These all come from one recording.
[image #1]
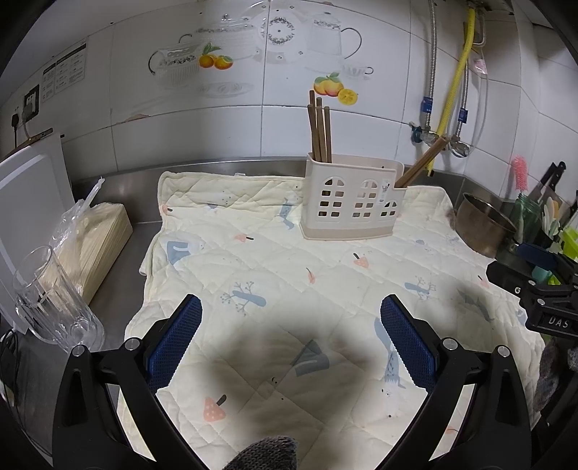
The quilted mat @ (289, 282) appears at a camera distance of 31 centimeters.
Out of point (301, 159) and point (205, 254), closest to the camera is point (205, 254).
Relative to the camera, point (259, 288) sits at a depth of 29 centimeters.
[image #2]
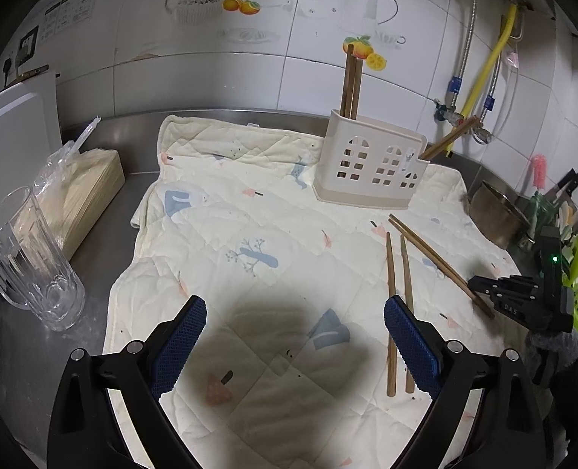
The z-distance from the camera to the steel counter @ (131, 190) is 34 centimeters.
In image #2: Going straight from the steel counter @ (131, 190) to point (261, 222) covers 26 centimeters.
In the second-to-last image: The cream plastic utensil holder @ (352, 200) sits 36 centimeters from the camera.
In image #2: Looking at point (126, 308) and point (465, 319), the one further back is point (465, 319).
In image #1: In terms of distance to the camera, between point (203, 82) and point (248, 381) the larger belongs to point (203, 82).
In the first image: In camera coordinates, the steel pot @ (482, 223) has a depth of 36 centimeters.
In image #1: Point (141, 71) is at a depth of 27 centimeters.
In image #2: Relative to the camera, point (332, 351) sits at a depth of 19 centimeters.
